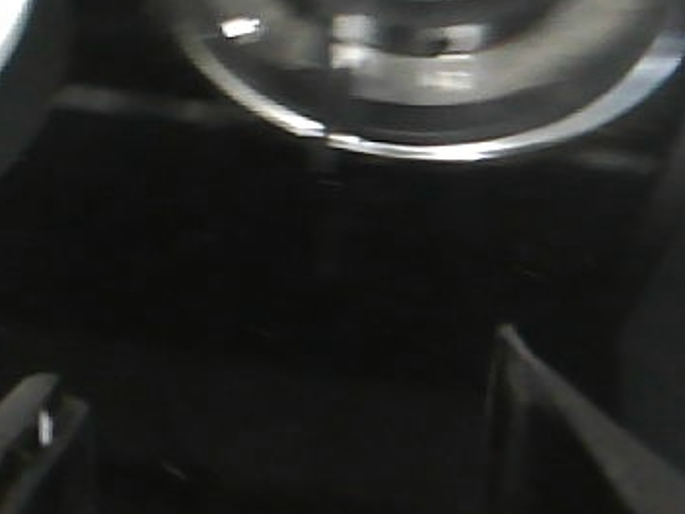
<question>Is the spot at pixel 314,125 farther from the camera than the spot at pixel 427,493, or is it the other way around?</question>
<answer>the spot at pixel 314,125</answer>
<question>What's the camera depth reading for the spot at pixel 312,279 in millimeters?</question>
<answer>271 millimeters</answer>
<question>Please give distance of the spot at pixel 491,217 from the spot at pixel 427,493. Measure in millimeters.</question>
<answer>81 millimeters</answer>
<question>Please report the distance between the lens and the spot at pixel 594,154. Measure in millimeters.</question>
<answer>290 millimeters</answer>
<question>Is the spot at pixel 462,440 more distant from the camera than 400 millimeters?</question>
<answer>no</answer>
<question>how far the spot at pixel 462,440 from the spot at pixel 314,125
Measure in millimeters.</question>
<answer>101 millimeters</answer>
